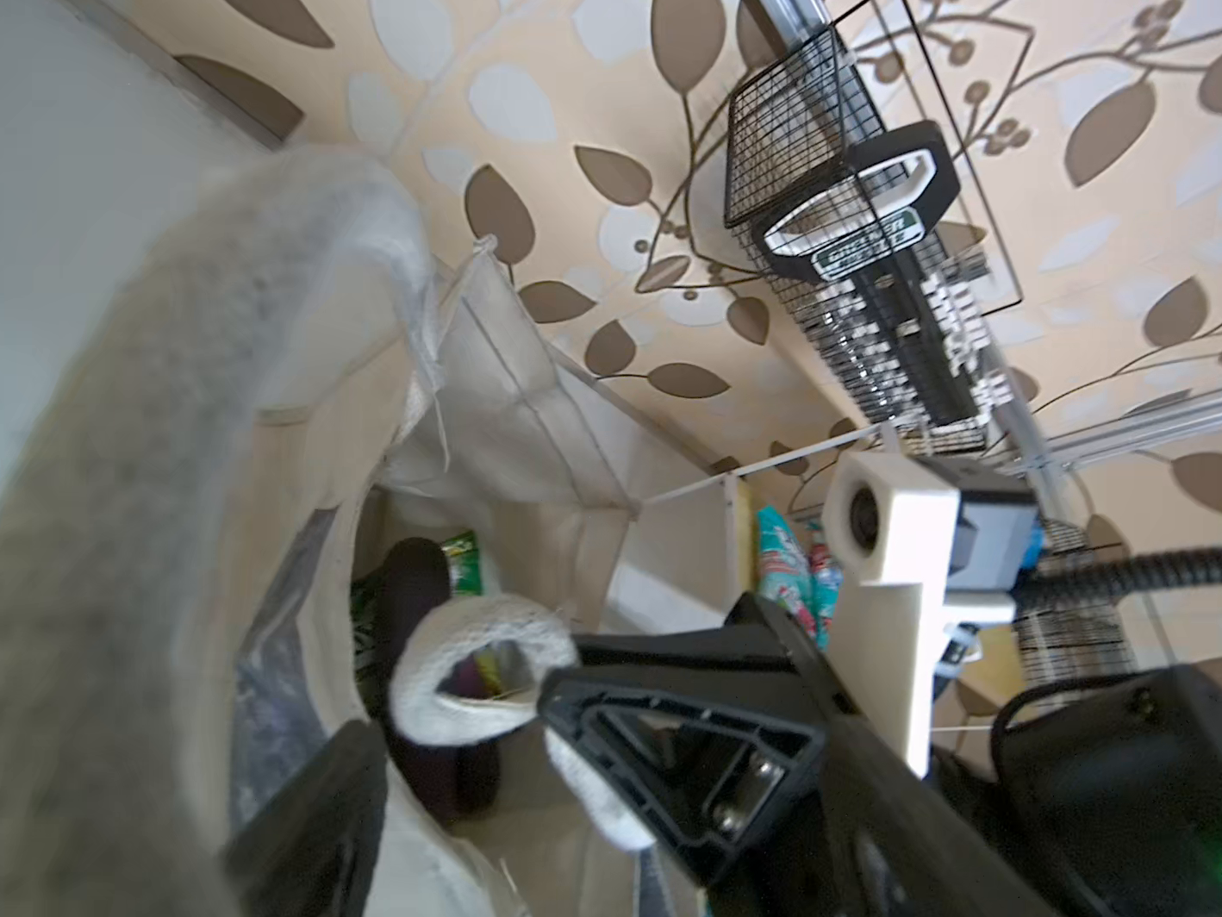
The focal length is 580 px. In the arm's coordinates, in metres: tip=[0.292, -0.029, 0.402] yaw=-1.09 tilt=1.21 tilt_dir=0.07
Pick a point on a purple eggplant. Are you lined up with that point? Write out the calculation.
Purple eggplant: pixel (420, 573)
Spot straight below the gripper: (82, 804)
Error right in the image ≈ 0.112 m
Error up in the image ≈ 0.121 m
Image right, in the arm's axes = (cos(yaw), sin(yaw)) = (cos(-1.09), sin(-1.09)) = (0.462, -0.887)
Image up, in the arm's axes = (-sin(yaw), cos(yaw)) = (0.887, 0.462)
Move = error right × image right + error up × image up = 0.112 × (0.462, -0.887) + 0.121 × (0.887, 0.462) = (0.159, -0.043) m
Goal = tip + move = (0.292, -0.029) + (0.159, -0.043) = (0.451, -0.072) m
Length of the move = √(0.159² + (-0.043)²) = 0.165 m
Lined up (within 0.02 m)? 0.165 ≥ 0.02, so no
